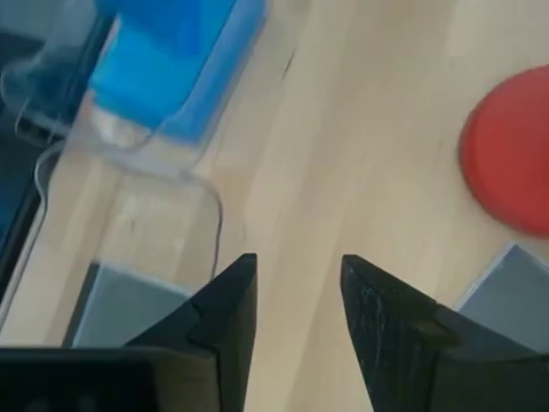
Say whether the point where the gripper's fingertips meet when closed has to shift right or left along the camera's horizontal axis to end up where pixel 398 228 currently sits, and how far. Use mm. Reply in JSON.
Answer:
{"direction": "right", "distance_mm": 104}

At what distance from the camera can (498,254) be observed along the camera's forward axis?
31.9 centimetres

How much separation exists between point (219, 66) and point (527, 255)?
330mm

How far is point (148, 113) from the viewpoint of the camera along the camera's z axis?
0.37 meters

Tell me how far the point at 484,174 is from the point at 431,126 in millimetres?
67

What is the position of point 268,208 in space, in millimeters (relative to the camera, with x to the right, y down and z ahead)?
(-7, 3, 363)

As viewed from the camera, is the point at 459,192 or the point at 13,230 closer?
the point at 459,192

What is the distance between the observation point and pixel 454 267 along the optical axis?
0.32 m

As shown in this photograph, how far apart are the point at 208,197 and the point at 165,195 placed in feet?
0.16

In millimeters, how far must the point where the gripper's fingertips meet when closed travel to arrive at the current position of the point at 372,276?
28

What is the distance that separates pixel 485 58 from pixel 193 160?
298 mm

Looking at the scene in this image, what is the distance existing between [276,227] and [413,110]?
0.560 feet

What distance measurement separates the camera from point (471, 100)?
343 millimetres

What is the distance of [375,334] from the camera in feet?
0.25

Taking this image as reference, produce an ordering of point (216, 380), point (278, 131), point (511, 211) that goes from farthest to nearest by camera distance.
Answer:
point (278, 131) → point (511, 211) → point (216, 380)

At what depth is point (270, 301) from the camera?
0.35 meters

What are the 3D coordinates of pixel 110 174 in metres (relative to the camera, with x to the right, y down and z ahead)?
(-0.180, -0.035, 0.401)

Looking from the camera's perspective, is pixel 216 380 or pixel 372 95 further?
pixel 372 95

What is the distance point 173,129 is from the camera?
1.222 ft

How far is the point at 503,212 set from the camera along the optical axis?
12.20 inches

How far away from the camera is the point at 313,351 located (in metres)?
0.33

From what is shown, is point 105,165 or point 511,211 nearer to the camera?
point 511,211

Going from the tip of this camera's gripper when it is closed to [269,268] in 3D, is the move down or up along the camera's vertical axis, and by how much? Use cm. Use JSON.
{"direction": "down", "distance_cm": 4.1}

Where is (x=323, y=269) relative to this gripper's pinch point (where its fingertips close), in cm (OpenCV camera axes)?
(3.7, 4.0, 23.4)

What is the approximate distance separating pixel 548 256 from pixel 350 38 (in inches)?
10.57

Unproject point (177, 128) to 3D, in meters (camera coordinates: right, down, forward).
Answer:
(-0.097, -0.077, 0.367)

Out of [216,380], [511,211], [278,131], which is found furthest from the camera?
[278,131]
